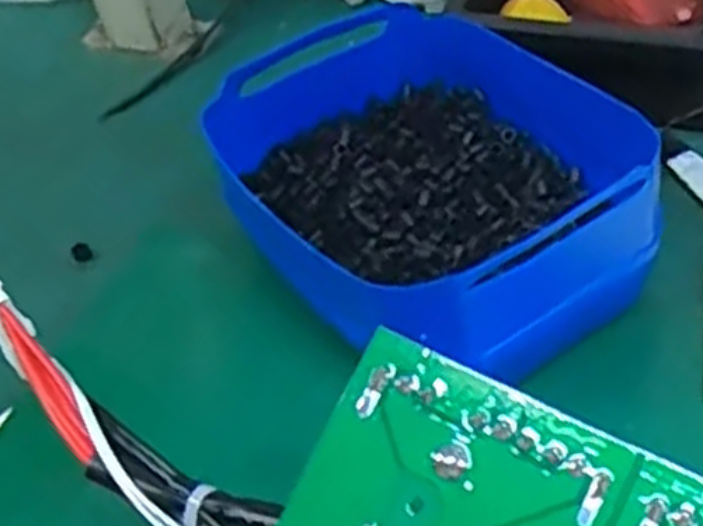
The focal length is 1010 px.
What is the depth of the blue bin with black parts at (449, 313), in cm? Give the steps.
Opposite edges: (200, 129), (658, 132)
Physical size ~ 21.1 cm
Size in the image = sqrt((658 - 200)**2 + (132 - 129)**2) = 458 px
Depth = focal length * physical size / size in the image = 1010 * 21.1 / 458 = 46.5 cm
